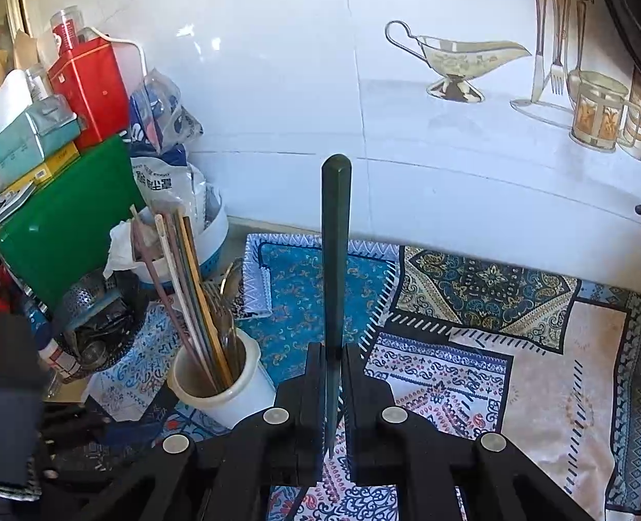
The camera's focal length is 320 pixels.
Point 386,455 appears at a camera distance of 0.065m.
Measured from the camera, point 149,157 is 0.362m away.
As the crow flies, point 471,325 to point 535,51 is 0.319m.
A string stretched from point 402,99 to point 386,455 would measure 0.308m.
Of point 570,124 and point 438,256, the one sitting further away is point 438,256.
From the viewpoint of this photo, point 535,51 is 0.183m away.
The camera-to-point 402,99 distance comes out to 0.282m.
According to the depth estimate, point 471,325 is 0.361m from the camera.
